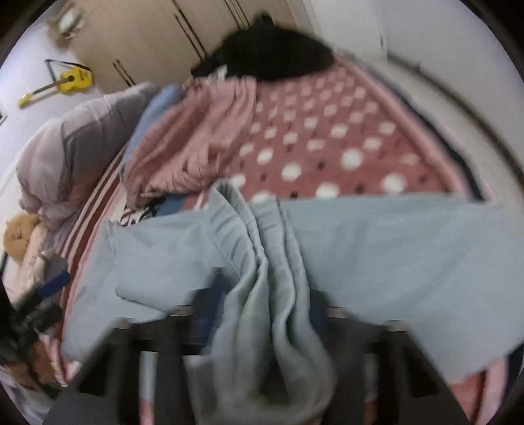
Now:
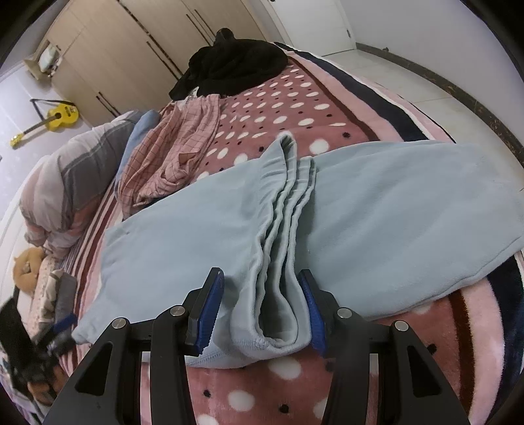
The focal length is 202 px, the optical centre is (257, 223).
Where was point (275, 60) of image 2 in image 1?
[321, 56]
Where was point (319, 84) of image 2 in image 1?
[376, 98]
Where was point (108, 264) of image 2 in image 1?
[105, 262]
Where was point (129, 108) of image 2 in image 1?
[145, 79]
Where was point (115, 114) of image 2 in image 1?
[129, 84]
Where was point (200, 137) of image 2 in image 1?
[232, 127]
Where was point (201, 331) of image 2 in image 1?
on the gripper
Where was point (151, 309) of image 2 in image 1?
hidden
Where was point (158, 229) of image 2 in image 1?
[175, 242]
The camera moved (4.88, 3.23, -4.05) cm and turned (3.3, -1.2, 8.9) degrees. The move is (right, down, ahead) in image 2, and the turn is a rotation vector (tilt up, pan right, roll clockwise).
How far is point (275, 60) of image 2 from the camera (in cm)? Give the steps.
Same point in image 1: (321, 56)
Lens distortion: too large to triangulate
Estimated depth ≈ 37.8 cm
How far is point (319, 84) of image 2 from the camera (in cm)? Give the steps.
Same point in image 1: (376, 98)
Lens distortion: too large to triangulate
Estimated depth ≈ 27.4 cm
